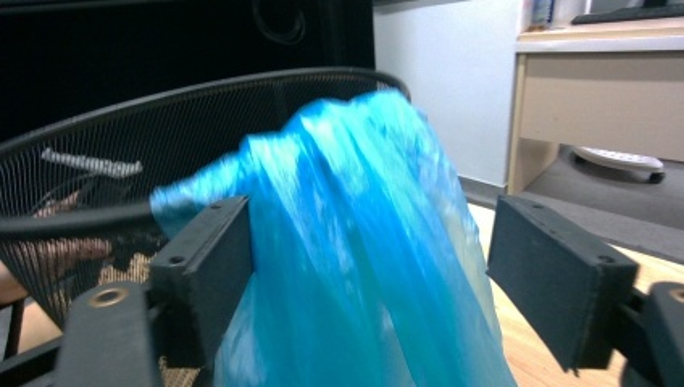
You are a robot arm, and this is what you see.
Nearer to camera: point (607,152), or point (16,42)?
point (16,42)
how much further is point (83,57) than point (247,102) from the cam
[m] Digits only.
0.82
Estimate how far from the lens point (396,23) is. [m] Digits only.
1.66
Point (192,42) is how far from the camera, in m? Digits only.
1.34
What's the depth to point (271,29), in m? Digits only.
1.53
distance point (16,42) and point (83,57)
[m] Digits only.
0.15
